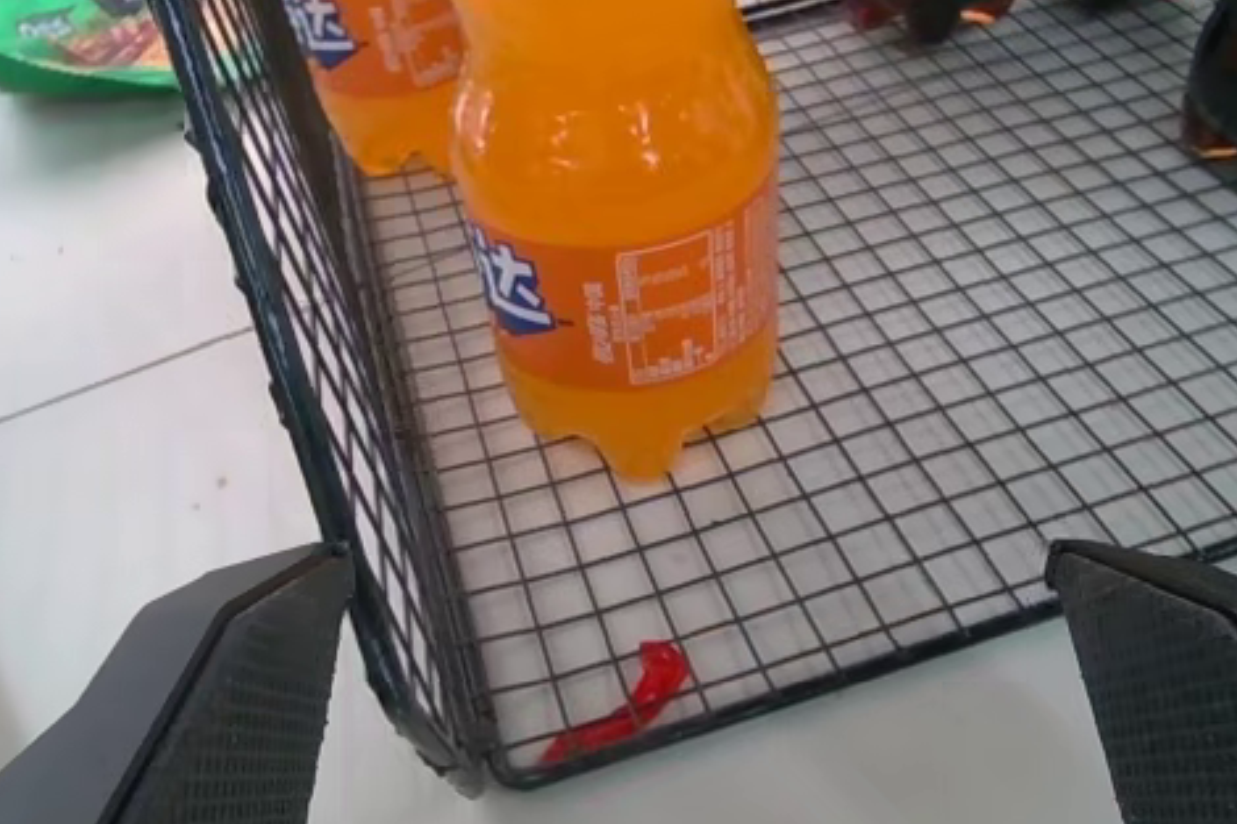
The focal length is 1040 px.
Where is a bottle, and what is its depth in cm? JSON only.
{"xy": [614, 117], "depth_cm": 17.4}
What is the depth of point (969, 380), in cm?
24.4
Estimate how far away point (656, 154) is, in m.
0.18
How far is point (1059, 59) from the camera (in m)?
0.34
